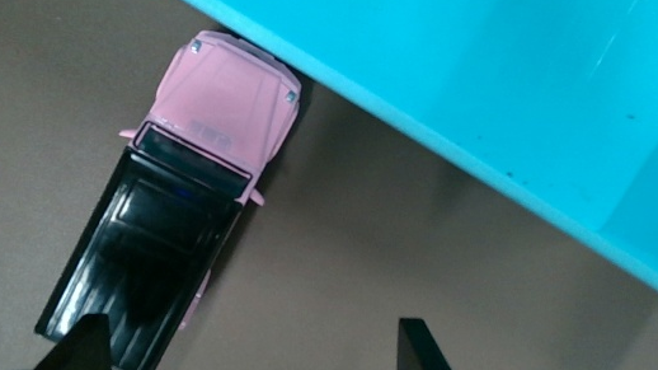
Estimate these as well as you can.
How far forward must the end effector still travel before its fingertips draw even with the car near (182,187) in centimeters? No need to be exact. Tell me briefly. Roughly 1 centimetre ahead of the tips.
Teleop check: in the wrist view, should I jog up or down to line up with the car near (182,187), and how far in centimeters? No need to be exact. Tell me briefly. A correction of 5 centimetres up.
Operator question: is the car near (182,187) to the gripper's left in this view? yes
